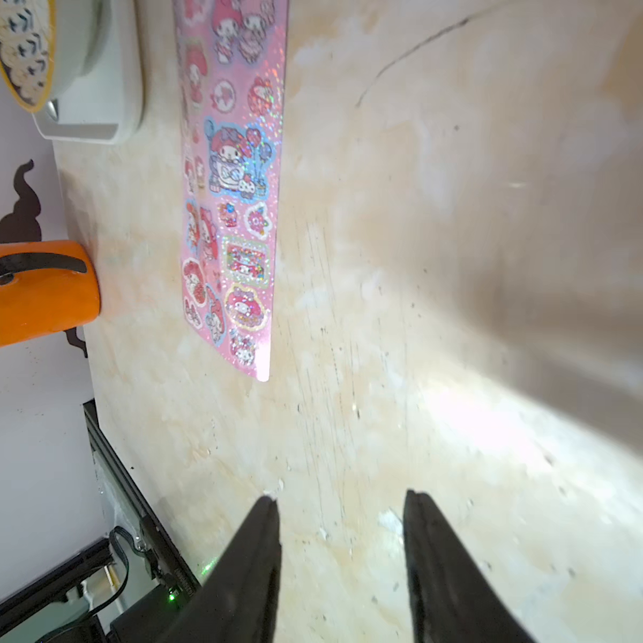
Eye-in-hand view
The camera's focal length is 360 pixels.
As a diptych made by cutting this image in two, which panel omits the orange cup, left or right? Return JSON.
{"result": "right"}
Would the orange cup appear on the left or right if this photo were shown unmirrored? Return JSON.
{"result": "left"}
